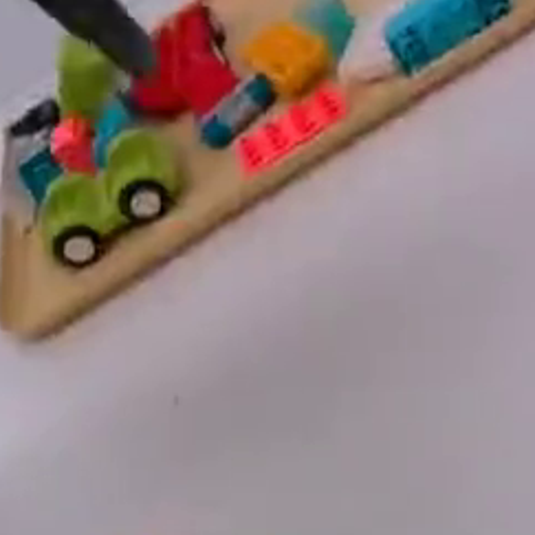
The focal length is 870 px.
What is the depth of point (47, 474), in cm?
42.2
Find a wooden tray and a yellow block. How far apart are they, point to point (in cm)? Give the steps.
Wooden tray: at (42, 296), depth ≈ 51.9 cm
Yellow block: at (287, 51), depth ≈ 49.7 cm
Difference in the image plane ≈ 20.2 cm
Depth difference = 51.9 - 49.7 = 2.2 cm
Total distance = √(difference in the image plane² + depth difference²) = √(20.2² + 2.2²) = 20.3 cm
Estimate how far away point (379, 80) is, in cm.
45.9
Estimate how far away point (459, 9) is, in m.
0.423
